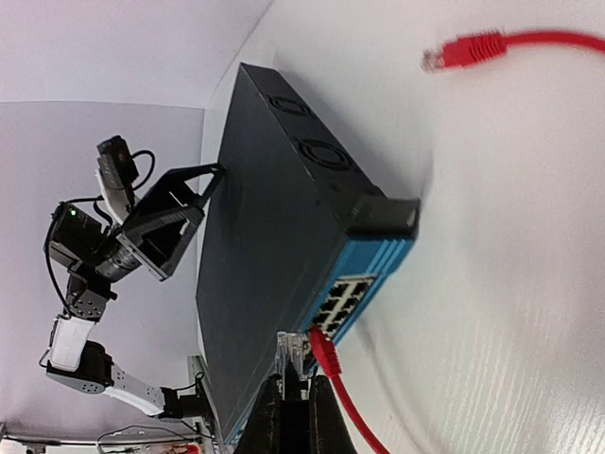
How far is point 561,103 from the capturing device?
3.40 inches

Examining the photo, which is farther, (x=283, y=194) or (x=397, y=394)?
(x=283, y=194)

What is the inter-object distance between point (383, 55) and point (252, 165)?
0.140 metres

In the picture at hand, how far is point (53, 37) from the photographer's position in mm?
390

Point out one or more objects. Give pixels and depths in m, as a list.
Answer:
- red plug (319, 342): 0.181 m

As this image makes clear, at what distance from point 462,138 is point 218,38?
1.643 ft

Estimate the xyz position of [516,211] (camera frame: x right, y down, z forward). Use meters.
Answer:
(0.087, -0.006, 0.108)

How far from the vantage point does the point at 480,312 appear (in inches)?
4.80

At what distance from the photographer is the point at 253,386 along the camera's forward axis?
0.873 ft

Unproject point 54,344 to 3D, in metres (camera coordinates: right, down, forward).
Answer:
(-0.395, 0.191, 0.407)

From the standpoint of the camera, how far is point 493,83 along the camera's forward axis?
0.114 meters

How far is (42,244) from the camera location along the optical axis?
704 millimetres

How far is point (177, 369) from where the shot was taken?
894 mm

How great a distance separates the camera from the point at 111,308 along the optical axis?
79.9cm

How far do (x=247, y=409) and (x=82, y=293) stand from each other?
0.251 meters

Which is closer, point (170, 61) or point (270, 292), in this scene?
point (270, 292)

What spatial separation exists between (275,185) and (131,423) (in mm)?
1039

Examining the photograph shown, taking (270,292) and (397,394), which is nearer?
(397,394)
